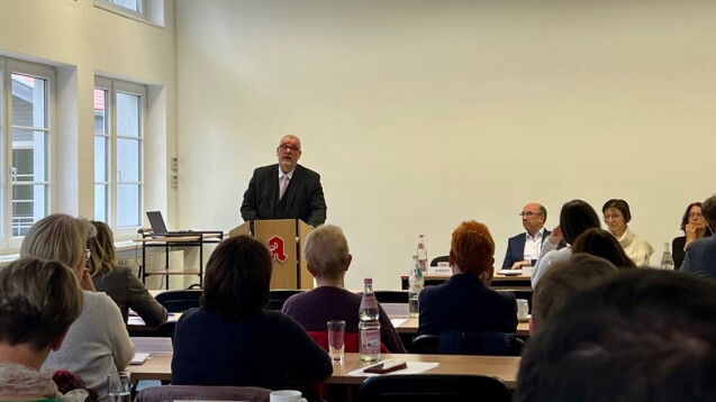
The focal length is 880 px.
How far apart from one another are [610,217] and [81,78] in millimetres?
5352

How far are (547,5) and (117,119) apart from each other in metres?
5.01

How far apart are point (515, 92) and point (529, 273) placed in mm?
3005

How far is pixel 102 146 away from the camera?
9.69 meters

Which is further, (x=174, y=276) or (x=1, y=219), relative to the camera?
(x=174, y=276)

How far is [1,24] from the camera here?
7.74 meters

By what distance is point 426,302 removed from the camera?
4.34m

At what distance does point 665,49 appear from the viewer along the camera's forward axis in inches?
372

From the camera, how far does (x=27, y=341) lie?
247 cm

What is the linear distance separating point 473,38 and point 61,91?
4.52 m

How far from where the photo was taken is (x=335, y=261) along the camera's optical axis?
419cm

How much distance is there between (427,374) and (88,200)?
6767 millimetres

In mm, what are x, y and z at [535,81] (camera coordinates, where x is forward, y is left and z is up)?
(9781, -1985, 1338)

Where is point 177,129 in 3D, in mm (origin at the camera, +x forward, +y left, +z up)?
(10742, 2222, 876)

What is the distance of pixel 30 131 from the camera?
862 cm

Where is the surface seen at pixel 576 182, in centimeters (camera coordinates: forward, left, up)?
(968, -241, 21)

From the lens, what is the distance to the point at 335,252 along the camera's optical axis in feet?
13.9

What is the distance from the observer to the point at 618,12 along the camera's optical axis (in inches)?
376

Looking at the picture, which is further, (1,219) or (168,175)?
(168,175)

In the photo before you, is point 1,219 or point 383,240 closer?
point 1,219

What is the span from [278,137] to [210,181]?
1015 millimetres
